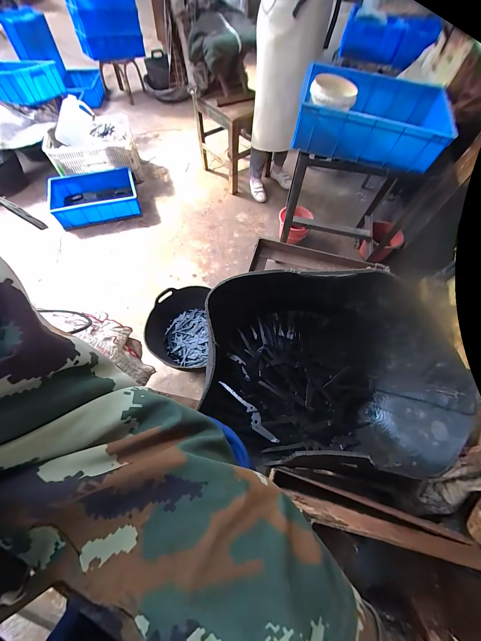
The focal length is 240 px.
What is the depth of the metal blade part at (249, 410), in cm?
44.1
